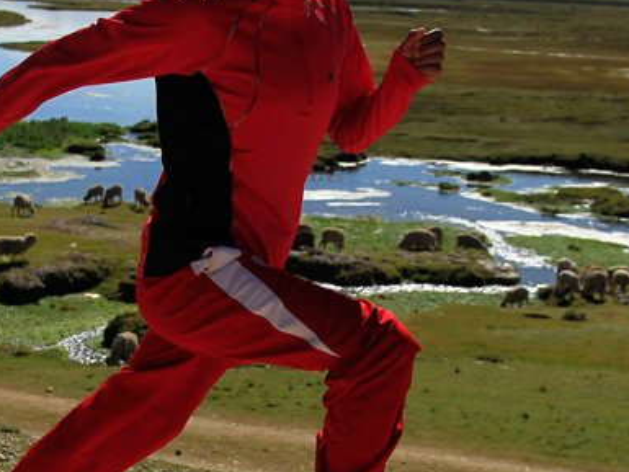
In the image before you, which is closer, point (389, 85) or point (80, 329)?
point (389, 85)

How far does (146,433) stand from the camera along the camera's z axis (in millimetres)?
3888

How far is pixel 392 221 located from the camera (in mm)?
36480

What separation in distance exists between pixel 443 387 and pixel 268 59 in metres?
15.1

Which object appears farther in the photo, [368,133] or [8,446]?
[8,446]

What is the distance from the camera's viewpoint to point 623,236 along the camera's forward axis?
119 ft

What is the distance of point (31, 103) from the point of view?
3.28 m

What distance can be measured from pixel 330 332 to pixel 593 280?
2600 cm

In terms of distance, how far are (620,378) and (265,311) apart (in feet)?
57.7

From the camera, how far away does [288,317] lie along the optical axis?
11.2 feet

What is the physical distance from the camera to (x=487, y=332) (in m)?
23.6

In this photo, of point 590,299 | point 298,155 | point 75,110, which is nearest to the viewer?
point 298,155

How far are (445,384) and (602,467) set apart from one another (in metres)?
4.44

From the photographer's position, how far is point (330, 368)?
11.7 feet

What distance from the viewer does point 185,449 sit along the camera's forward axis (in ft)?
44.5

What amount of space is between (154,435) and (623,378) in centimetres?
1729

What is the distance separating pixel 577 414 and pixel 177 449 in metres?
6.68

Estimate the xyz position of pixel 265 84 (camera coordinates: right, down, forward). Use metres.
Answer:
(-0.16, -0.50, 3.56)

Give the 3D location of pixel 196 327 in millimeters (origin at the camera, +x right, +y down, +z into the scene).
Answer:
(-390, 304, 3557)

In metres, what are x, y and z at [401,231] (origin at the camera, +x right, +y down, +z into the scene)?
(2.78, -0.15, 34.69)

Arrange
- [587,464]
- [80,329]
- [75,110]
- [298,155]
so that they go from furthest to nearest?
[75,110]
[80,329]
[587,464]
[298,155]

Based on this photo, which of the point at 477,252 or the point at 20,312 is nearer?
the point at 20,312

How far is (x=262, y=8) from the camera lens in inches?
141
